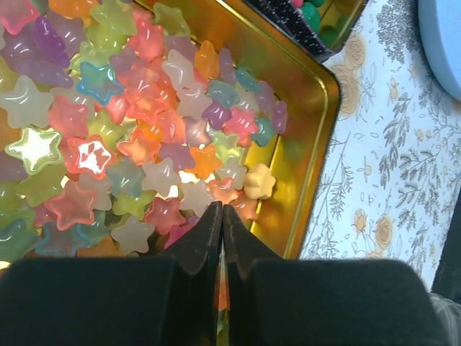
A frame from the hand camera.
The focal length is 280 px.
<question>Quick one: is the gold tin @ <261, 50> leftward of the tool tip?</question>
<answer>no</answer>
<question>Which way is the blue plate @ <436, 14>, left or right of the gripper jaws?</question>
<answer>Easy: right.</answer>
